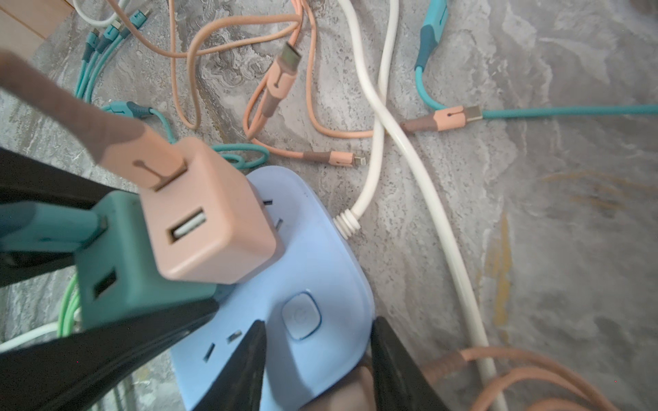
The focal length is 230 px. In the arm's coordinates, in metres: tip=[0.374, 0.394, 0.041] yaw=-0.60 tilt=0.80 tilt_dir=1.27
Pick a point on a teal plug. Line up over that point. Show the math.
Teal plug: pixel (124, 288)
Spot straight below the gripper: (310, 331)
Gap right in the picture: about -0.042 m
Gap up in the picture: about 0.017 m
Picture right, in the arm's axes = (cos(yaw), sin(yaw)) = (cos(-0.60), sin(-0.60)) = (0.825, -0.565)
Picture up, in the arm's axes = (-sin(yaw), cos(yaw)) = (0.565, 0.825)
Move = gap right * picture right + gap up * picture up = -0.042 * (0.825, -0.565) + 0.017 * (0.565, 0.825) = (-0.025, 0.038) m
Target = tip + move = (0.374, 0.394) + (-0.025, 0.038) = (0.349, 0.432) m
Length of the move = sqrt((-0.025)^2 + 0.038^2) = 0.045 m
Lined up to begin with (within 0.02 m)? 0.045 >= 0.02, so no
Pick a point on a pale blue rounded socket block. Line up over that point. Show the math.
Pale blue rounded socket block: pixel (316, 271)
Spot straight below the gripper: (310, 331)
Gap right in the picture: about 0.003 m
Gap up in the picture: about 0.022 m
Picture right, in the arm's axes = (cos(yaw), sin(yaw)) = (cos(-0.60), sin(-0.60)) = (0.825, -0.565)
Picture up, in the arm's axes = (-sin(yaw), cos(yaw)) = (0.565, 0.825)
Move = gap right * picture right + gap up * picture up = 0.003 * (0.825, -0.565) + 0.022 * (0.565, 0.825) = (0.015, 0.016) m
Target = tip + move = (0.374, 0.394) + (0.015, 0.016) = (0.389, 0.410) m
Length of the move = sqrt(0.015^2 + 0.016^2) = 0.022 m
Lined up to begin with (within 0.02 m)? 0.022 >= 0.02, so no
